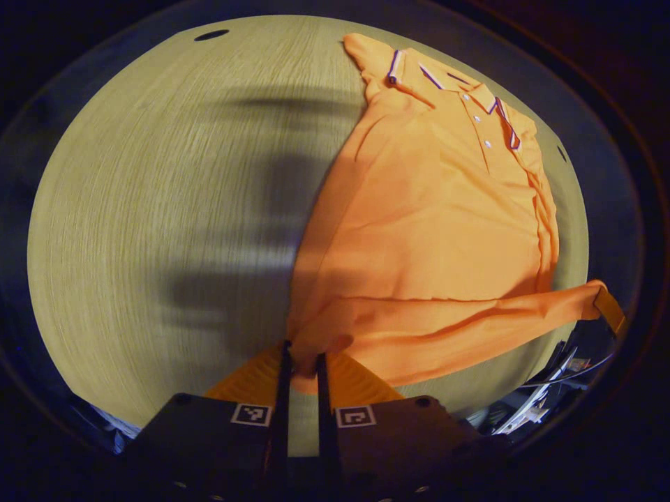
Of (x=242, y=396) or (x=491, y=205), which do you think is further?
(x=491, y=205)

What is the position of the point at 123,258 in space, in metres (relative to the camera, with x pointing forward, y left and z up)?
(0.107, 0.150, -0.005)

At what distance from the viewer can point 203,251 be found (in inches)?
4.82

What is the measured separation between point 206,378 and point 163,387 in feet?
0.163

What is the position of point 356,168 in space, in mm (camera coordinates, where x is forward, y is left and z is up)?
(141, -16, 63)

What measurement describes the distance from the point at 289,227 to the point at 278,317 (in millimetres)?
65

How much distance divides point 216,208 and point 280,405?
13.0 cm

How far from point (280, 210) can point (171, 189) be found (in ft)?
0.267

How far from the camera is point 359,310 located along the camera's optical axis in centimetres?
14.1

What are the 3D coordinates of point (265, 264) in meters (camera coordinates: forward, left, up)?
(0.132, 0.042, -0.009)

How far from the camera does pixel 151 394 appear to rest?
102mm

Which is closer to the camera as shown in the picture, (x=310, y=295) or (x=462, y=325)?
(x=310, y=295)

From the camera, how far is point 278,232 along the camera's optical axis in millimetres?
134

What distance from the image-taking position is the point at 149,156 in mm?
112

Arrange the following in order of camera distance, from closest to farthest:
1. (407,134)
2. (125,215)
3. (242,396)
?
(242,396) < (125,215) < (407,134)

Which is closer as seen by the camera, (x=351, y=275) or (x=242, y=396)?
(x=242, y=396)

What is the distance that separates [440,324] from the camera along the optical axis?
0.159m

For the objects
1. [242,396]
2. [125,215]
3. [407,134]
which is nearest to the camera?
[242,396]

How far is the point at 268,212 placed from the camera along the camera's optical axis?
13.3 cm

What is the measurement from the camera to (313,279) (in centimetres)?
13.5

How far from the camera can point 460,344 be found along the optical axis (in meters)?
0.167

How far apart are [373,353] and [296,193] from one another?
13.6cm

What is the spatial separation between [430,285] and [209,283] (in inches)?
6.05
